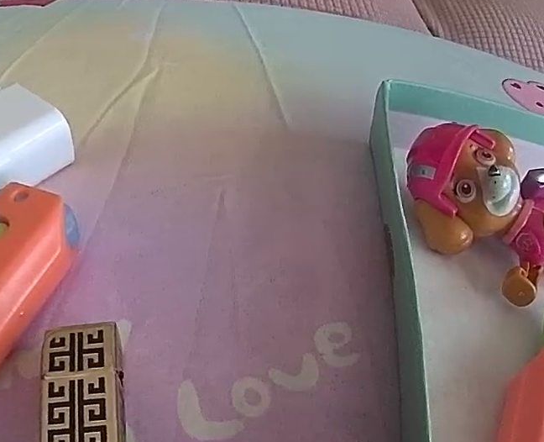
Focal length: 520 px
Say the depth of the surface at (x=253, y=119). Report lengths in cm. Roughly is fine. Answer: 22 centimeters
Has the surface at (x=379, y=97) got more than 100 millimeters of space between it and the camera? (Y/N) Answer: Y
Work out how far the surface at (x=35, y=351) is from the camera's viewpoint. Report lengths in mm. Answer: 134 millimeters
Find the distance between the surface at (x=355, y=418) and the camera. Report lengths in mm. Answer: 133 millimeters
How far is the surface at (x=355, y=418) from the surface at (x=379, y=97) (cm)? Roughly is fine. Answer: 12 centimeters
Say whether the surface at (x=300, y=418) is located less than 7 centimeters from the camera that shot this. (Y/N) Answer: N
